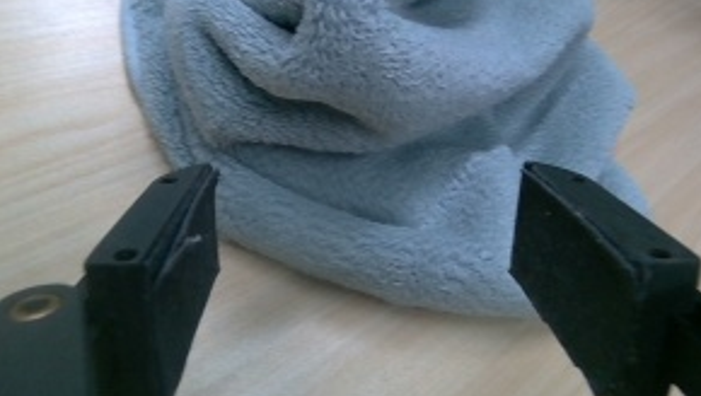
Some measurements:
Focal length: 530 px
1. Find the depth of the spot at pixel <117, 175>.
0.165 meters.
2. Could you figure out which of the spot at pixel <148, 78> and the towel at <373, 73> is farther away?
The spot at pixel <148, 78>.
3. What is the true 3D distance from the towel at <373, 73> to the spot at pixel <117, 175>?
0.088 meters.
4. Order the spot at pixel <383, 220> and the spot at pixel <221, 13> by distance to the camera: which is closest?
The spot at pixel <221, 13>.
